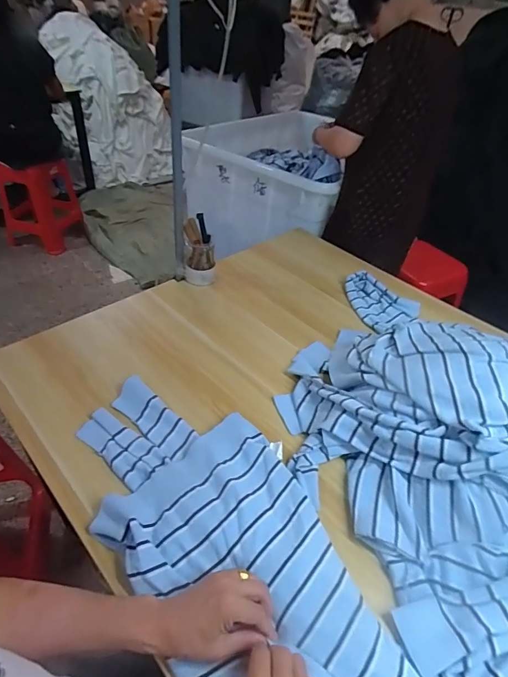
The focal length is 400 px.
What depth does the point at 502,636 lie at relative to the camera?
1.589ft

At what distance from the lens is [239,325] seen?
968mm

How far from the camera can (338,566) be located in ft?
1.80

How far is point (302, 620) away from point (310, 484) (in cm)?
19.3

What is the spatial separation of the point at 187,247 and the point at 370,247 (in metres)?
0.57

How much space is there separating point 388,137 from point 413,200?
0.638 feet

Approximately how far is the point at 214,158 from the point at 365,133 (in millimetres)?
583

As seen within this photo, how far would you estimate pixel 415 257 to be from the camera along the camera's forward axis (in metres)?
1.63

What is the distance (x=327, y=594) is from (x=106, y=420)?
43.6 cm

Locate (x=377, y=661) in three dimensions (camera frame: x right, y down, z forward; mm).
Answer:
(143, 375, 467)

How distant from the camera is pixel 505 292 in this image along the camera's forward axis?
2.16 m

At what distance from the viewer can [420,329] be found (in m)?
0.80

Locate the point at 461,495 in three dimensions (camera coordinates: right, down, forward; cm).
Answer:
(29.7, 22.5, 58.2)

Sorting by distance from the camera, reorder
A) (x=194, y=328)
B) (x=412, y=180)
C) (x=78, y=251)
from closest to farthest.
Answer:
(x=194, y=328) → (x=412, y=180) → (x=78, y=251)

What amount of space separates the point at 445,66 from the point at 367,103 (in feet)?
0.60

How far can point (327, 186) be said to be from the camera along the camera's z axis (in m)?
1.28

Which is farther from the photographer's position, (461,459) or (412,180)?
(412,180)

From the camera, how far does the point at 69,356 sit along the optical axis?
784 mm

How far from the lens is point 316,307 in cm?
101.0

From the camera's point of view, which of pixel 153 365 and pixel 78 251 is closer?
pixel 153 365

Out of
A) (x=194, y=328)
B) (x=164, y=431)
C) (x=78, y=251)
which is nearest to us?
(x=164, y=431)

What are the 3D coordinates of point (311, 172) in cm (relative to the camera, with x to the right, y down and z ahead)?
(19.5, -56.6, 138.1)
